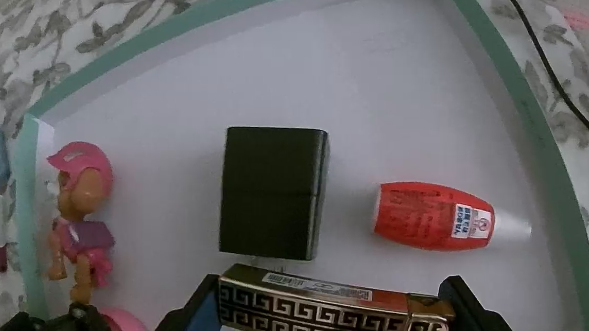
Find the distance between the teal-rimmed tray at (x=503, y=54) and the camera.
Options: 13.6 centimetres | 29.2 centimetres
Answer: 13.6 centimetres
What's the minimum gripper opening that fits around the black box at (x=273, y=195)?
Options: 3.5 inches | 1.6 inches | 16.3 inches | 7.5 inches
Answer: 1.6 inches
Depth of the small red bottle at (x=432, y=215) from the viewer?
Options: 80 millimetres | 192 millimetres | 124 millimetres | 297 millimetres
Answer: 124 millimetres
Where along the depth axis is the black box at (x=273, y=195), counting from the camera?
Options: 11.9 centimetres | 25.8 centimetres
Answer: 11.9 centimetres
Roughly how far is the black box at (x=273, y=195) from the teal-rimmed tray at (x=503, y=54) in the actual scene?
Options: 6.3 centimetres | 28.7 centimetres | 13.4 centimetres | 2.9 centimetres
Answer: 13.4 centimetres
